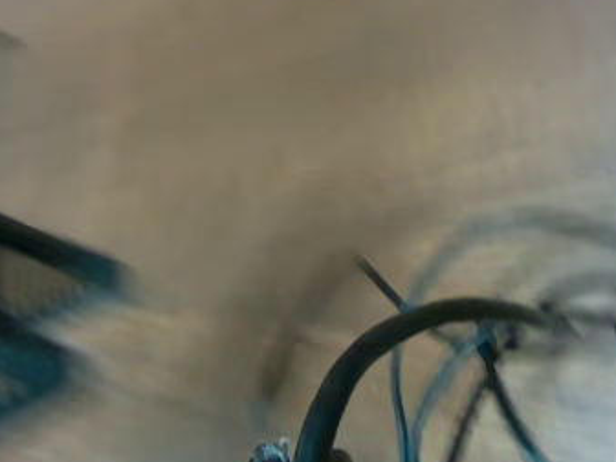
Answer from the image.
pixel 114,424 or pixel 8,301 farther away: pixel 114,424
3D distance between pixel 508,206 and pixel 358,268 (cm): 10.8
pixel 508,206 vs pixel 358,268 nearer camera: pixel 508,206
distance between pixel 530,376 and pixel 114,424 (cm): 40.3
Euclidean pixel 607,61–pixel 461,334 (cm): 16.5
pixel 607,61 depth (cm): 31.2
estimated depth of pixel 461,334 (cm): 33.5
